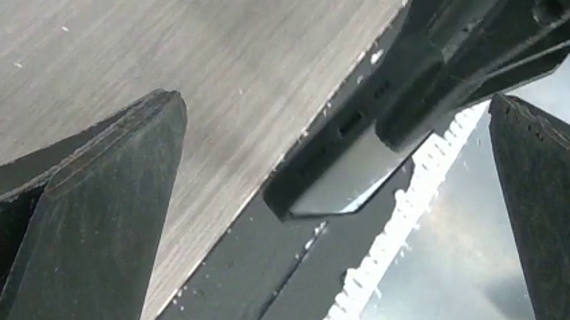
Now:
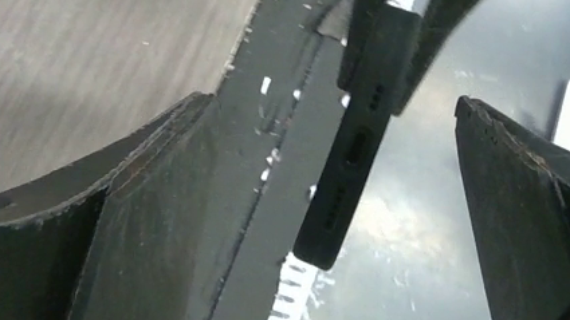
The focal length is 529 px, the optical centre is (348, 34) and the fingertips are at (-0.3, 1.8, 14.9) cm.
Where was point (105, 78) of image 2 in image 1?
[199, 113]
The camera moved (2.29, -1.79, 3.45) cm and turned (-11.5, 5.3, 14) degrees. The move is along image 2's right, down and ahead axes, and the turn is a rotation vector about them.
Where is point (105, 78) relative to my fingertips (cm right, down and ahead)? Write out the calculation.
Same point in image 1: (199, 113)
Lens distortion: small
With the camera's turn undone = (199, 113) rotated by (11.5, -5.3, -14) degrees = (159, 48)
Parallax in x = 159 - 105 = 54 px
Pixels from centre = 159 - 348 = -189 px
Depth = (focal length * move right - pixels from centre * move ahead) / parallax = (529 * 2.29 - (-189) * 3.45) / 54 = (1211.41 - (-652.05)) / 54 = 1863.46 / 54 = 34.5 cm
Right of the camera ~ -16.0 cm
Down from the camera ~ 2.8 cm
Offset = (right, down, depth) - fingertips = (-16.0, 2.8, 34.5) - (-0.3, 1.8, 14.9) = (-15.7, 1.0, 19.6) cm
Between the fingers? no
